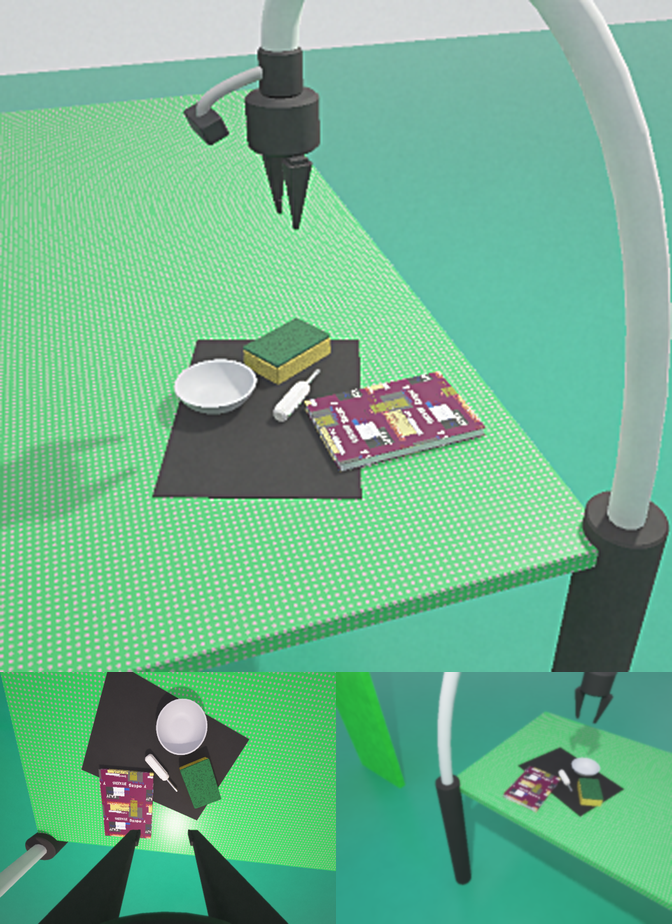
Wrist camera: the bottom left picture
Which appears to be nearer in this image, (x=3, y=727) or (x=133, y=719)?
(x=133, y=719)

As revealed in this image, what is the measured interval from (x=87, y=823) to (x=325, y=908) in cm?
255.9

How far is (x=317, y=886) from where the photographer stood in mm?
1505

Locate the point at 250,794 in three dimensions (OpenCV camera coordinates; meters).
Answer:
(0.225, -0.009, 0.407)

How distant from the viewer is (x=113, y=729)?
0.346 meters

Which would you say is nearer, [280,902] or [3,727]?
[3,727]

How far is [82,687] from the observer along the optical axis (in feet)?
1.041

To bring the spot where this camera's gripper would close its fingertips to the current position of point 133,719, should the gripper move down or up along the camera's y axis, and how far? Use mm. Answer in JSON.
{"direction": "up", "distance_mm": 210}

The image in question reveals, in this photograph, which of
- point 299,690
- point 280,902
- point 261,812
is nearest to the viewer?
point 299,690

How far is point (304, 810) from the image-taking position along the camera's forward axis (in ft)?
1.389

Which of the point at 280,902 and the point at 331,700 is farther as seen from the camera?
the point at 280,902

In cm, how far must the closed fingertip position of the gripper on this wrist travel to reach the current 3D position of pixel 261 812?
39.5

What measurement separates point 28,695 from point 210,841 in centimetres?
58.3

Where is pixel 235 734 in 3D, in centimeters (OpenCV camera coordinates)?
(15.7, -14.8, 34.8)

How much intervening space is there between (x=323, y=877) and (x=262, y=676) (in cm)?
203.3

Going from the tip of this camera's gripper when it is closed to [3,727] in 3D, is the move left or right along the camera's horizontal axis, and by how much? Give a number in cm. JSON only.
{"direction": "left", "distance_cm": 107.1}

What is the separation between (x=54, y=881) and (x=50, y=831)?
151.0 centimetres

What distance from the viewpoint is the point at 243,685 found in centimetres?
31.4

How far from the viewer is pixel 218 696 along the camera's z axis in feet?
1.057

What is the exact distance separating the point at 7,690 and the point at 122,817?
0.374 meters

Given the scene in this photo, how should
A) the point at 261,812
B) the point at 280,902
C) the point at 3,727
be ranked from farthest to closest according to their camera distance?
the point at 280,902 → the point at 3,727 → the point at 261,812

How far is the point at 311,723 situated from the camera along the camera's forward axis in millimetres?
341

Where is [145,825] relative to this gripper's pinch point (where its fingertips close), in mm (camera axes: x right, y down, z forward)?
(-61, 47, 287)

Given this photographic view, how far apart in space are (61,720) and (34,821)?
1299 mm

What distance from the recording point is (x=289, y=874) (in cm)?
144.7

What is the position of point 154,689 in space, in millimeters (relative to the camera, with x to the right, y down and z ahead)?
(-28, -230, 316)

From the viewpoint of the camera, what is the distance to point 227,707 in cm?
33.0
